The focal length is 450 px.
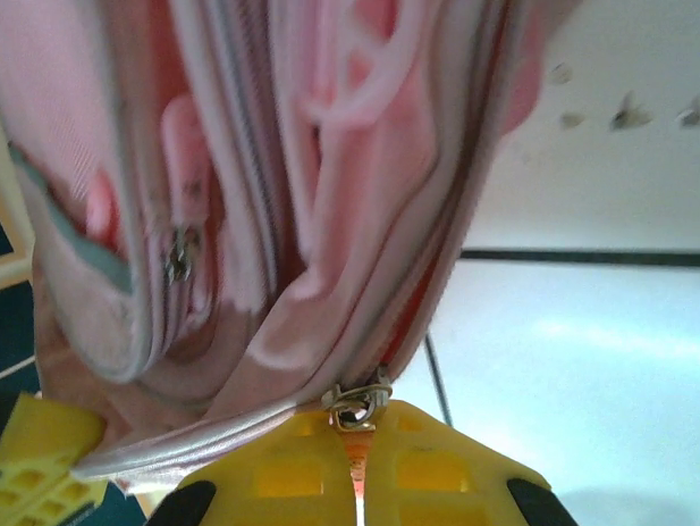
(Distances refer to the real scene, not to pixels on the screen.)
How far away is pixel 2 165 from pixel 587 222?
0.760 metres

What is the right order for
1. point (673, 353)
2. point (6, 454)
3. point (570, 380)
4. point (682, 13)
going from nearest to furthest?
1. point (682, 13)
2. point (673, 353)
3. point (570, 380)
4. point (6, 454)

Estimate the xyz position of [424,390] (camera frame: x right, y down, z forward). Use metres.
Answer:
(0.029, 0.050, 0.176)

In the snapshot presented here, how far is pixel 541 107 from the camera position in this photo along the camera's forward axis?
10.0 centimetres

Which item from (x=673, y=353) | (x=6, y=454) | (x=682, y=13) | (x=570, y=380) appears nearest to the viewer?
(x=682, y=13)

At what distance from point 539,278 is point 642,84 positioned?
0.166 feet

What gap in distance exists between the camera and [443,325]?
153mm

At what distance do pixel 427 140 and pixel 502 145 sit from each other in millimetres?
35

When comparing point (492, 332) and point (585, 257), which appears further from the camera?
point (492, 332)

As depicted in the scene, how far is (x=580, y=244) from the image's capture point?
105 millimetres

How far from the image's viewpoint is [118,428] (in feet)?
0.636

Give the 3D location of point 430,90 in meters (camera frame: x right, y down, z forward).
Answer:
(0.015, -0.032, 0.084)

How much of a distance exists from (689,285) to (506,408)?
0.071 m

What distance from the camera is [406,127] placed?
8.5cm

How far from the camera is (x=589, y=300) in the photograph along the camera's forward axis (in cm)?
10.9

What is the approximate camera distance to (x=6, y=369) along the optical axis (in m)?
0.641

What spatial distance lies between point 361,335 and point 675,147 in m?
0.069

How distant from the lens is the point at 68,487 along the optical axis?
198 mm

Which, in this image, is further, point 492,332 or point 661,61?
point 492,332

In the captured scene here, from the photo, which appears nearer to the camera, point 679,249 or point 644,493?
point 679,249

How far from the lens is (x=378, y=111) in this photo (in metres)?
0.087

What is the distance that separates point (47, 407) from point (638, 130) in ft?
0.783

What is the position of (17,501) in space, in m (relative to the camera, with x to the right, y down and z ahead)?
(-0.143, 0.103, 0.190)
